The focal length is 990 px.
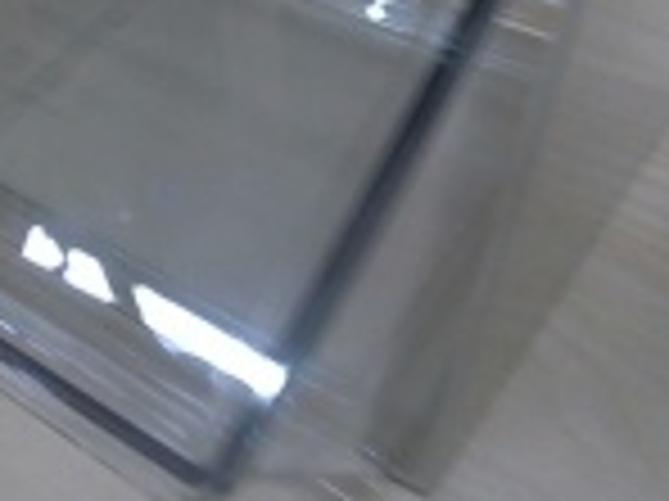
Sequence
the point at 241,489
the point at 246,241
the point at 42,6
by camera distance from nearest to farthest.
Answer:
the point at 241,489 → the point at 246,241 → the point at 42,6

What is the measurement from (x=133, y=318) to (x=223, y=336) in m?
0.021

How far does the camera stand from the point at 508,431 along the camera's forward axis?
0.194 meters

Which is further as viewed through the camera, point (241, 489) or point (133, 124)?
point (133, 124)

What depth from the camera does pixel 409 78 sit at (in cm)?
25.1

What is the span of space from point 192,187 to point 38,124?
4.7cm

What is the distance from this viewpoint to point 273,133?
242 mm

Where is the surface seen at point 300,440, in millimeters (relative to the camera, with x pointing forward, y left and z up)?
(192, 7, -37)

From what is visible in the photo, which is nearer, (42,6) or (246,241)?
(246,241)

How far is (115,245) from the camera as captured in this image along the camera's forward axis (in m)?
0.222

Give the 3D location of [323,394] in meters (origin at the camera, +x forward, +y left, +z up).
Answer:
(0.198, 0.003, -0.029)

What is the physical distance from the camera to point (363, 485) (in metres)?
0.187

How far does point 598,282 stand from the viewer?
8.46 inches

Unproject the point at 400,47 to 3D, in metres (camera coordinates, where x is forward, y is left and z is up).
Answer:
(0.259, -0.016, 0.053)

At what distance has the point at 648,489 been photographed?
0.187 meters

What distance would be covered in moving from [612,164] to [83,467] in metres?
0.124

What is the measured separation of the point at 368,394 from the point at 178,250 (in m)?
0.056

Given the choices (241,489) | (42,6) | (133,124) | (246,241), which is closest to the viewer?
(241,489)

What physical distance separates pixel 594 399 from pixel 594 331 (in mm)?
16

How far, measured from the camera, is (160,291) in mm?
214

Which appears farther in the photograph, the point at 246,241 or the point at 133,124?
the point at 133,124

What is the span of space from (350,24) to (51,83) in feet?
0.264

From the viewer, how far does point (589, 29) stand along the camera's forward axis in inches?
5.22
